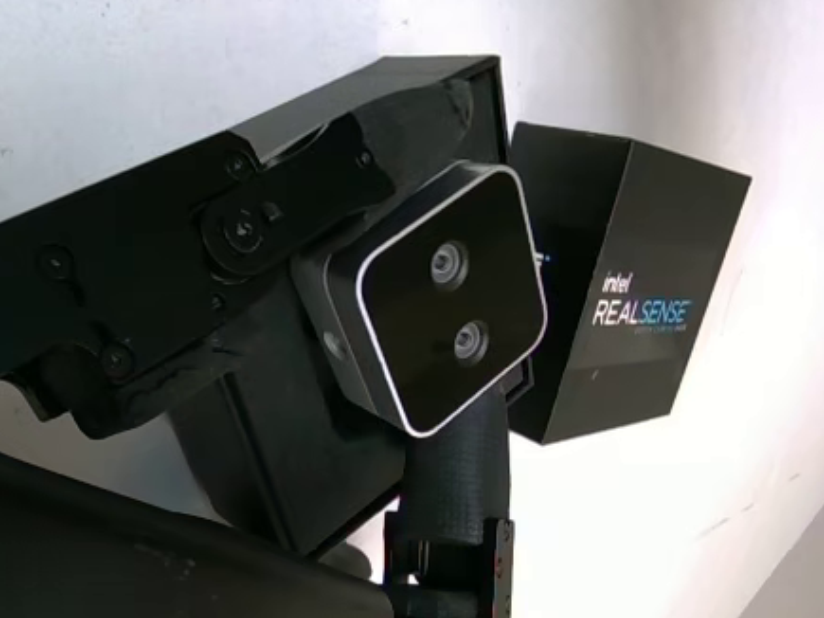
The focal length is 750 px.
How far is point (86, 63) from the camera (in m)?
0.143
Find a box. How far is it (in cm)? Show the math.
Pixel: (633, 218)
Opposite edges: (587, 432), (634, 140)
Size in the image = √((634 − 587)² + (432 − 140)²) = 296 px
Physical size ≈ 9.6 cm
Depth = focal length × physical size ÷ size in the image = 750 × 9.6 ÷ 296 = 24.3 cm
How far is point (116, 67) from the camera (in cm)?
14.7
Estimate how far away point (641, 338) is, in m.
0.255
